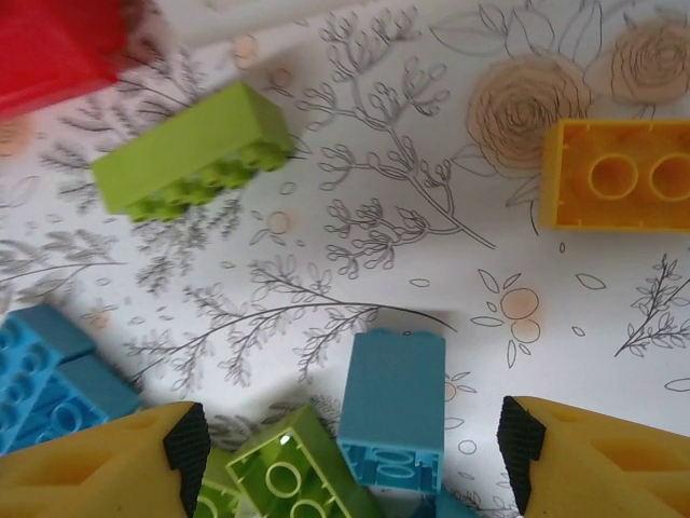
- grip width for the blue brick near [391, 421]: 31 mm
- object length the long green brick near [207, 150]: 68 mm
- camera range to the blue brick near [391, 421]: 126 mm
